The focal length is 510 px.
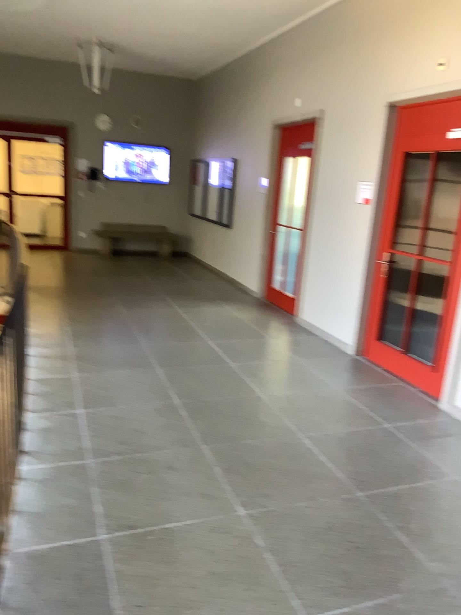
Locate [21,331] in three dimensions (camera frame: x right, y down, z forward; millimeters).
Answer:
(-1352, 200, 3318)

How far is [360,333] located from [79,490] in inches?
124

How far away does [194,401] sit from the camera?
12.4 ft

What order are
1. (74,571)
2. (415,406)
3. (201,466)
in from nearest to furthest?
(74,571)
(201,466)
(415,406)

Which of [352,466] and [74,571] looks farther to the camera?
[352,466]

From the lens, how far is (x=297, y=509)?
8.61ft

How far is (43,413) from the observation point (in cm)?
339

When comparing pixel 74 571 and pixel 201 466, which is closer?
pixel 74 571

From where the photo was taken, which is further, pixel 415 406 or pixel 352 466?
pixel 415 406

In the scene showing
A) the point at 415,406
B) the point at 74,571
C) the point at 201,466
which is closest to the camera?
the point at 74,571

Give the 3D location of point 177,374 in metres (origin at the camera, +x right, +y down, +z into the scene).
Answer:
(-0.43, 0.62, 4.25)

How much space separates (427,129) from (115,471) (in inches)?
139

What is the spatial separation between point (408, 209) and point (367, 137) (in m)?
0.91

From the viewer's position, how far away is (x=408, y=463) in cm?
315

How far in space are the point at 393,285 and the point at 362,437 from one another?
67.1 inches

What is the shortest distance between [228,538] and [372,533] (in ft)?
2.34

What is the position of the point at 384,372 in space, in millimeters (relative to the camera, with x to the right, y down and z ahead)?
(1407, 651, 4645)

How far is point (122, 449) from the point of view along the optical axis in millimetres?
3047

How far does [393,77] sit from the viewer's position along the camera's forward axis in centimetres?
441

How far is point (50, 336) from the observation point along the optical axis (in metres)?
4.83

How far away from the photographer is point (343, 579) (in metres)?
2.19

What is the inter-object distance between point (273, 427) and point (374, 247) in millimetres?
2165

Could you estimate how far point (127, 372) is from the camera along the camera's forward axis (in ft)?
13.8
